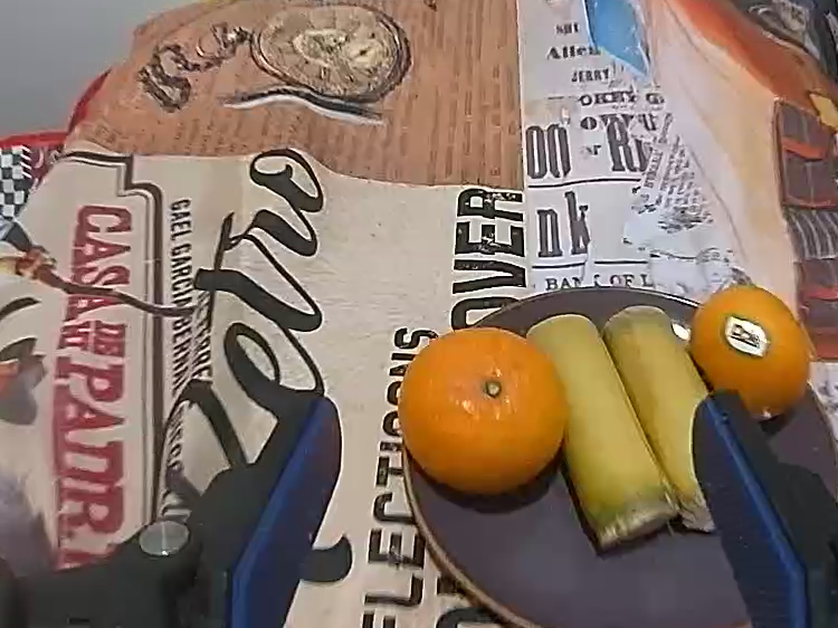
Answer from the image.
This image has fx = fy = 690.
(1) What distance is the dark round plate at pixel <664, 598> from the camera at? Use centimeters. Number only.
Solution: 24.2
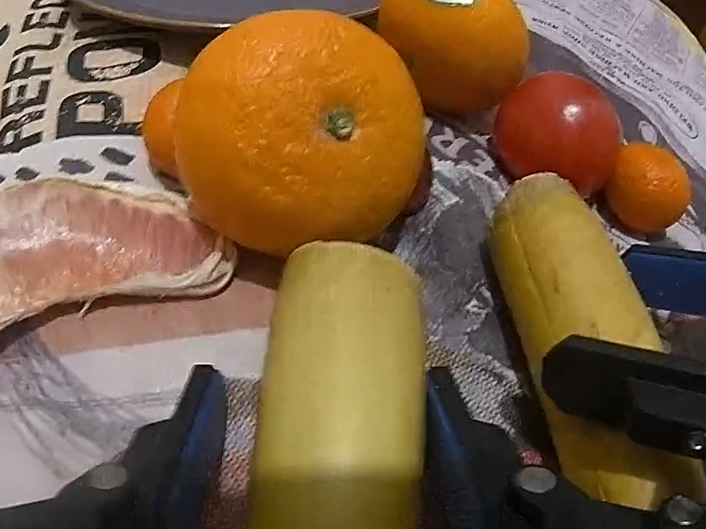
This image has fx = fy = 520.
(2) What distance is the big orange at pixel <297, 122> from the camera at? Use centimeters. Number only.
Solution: 11.2
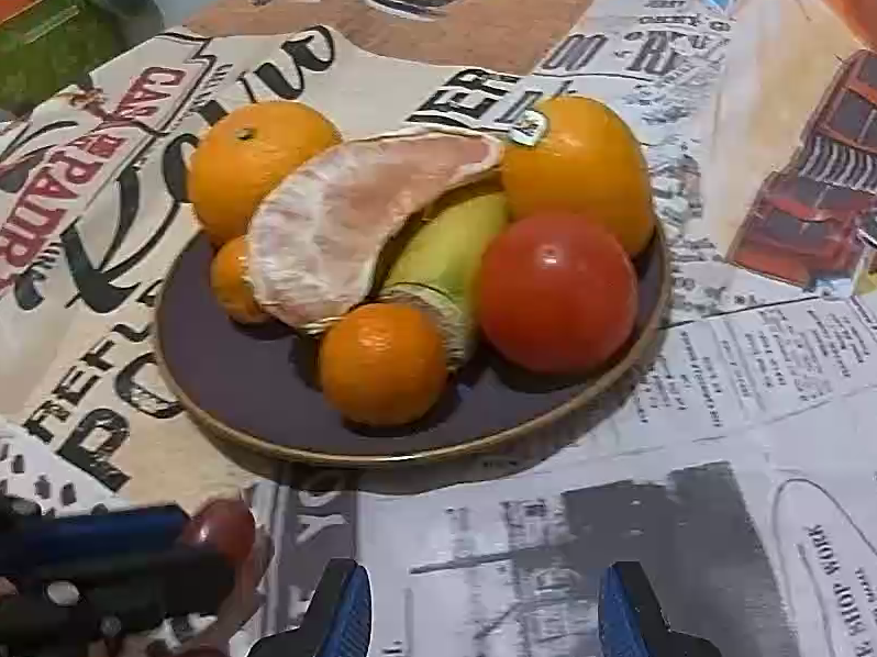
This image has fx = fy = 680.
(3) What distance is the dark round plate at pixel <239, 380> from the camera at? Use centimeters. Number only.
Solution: 22.5
